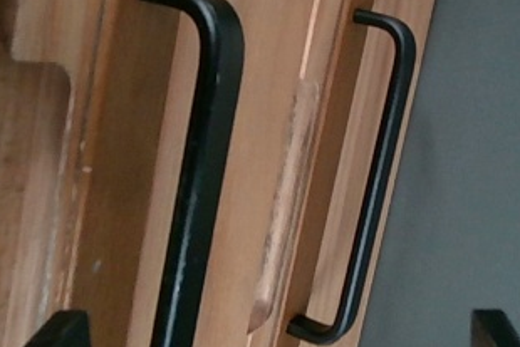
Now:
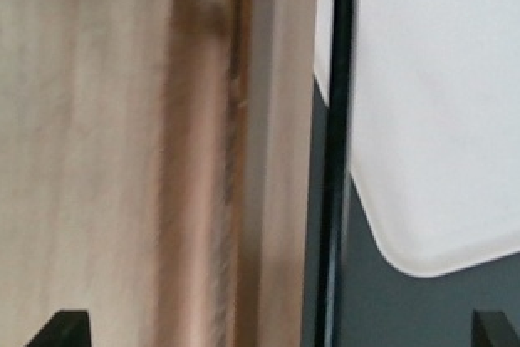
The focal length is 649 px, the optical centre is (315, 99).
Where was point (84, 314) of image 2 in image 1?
on the gripper
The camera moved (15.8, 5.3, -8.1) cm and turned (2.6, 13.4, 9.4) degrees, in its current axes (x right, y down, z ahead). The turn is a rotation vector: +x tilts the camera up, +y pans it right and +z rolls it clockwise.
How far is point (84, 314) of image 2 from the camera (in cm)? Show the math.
Match in image 1: it moves with the camera, so can't triangulate
Depth ≈ 13.8 cm
